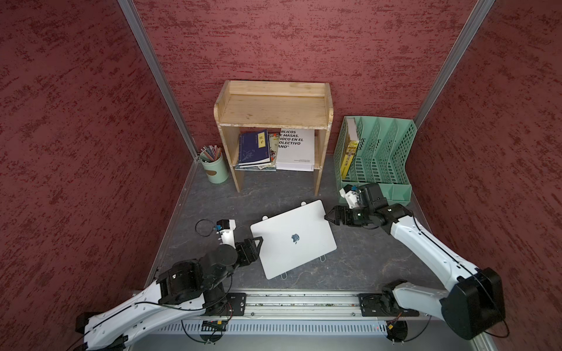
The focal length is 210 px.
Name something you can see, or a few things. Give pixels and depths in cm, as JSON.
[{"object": "metal base rail", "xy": [234, 312], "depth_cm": 73.5}, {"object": "green pencil cup", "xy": [219, 174], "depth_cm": 106.7}, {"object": "yellow book", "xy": [345, 170], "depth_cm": 106.5}]
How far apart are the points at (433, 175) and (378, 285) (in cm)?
55.9
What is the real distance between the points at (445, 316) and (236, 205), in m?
0.828
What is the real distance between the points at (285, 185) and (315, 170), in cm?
26.4
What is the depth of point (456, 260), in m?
0.449
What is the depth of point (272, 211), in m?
1.004
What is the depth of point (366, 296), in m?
0.749
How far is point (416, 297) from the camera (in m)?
0.562
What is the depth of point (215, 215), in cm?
98.5
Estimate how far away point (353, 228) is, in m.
0.953
